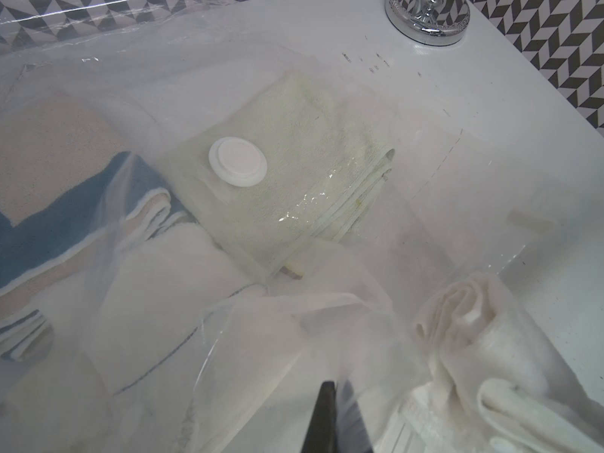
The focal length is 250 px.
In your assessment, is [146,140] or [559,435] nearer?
[559,435]

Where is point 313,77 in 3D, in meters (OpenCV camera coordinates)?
(0.018, -0.196, 0.363)

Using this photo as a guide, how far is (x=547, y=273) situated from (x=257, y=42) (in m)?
0.477

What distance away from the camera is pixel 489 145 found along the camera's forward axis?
1.157ft

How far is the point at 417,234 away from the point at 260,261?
0.179 metres

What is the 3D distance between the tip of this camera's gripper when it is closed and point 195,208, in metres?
0.215

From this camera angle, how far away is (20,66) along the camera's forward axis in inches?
13.46

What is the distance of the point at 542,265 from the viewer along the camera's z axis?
0.289 m

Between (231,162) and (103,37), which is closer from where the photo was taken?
(231,162)

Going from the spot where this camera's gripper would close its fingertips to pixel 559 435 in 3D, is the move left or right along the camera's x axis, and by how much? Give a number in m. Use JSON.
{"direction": "right", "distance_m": 0.126}

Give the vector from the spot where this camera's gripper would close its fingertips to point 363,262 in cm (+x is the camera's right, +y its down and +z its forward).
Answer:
(6.1, -1.7, 17.1)

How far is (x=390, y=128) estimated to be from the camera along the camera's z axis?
342 mm

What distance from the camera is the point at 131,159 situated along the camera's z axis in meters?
0.264

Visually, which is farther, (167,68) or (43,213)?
(167,68)

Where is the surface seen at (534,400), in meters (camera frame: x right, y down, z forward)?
(0.124, 0.086, 0.126)

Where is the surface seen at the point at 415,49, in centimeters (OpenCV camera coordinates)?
(18.6, -27.0, 41.5)

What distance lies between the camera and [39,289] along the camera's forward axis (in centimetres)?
21.0

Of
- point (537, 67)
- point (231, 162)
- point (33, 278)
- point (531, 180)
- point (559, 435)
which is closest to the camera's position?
point (559, 435)

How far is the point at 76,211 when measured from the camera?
23.3cm

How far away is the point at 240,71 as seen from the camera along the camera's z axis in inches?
13.94

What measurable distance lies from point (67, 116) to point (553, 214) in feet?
1.981

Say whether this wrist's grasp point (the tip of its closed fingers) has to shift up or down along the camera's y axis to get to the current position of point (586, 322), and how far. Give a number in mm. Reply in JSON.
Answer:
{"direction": "down", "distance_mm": 47}

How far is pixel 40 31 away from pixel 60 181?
24.3 centimetres

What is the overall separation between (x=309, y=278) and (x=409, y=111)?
10.66 inches

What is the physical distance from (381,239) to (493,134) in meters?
0.252

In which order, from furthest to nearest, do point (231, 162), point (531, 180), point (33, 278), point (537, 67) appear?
1. point (537, 67)
2. point (531, 180)
3. point (231, 162)
4. point (33, 278)

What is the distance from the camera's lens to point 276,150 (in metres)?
0.301
